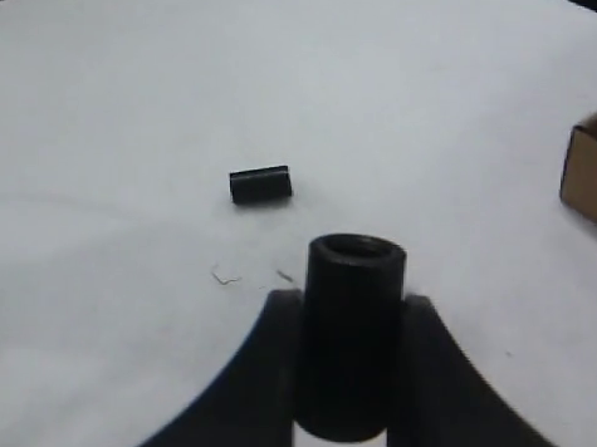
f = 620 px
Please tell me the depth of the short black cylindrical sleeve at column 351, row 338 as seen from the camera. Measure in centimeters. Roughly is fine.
It's about 11 centimeters away.
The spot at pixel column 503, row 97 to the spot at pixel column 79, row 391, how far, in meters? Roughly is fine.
0.30 meters or so.
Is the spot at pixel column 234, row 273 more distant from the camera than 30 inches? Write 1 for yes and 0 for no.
0
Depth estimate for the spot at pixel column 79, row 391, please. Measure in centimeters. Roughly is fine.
It's 28 centimeters away.
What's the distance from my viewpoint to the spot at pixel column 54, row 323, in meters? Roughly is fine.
It's roughly 0.31 meters from the lens.
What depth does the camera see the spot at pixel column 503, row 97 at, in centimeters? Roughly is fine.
Roughly 39 centimeters.
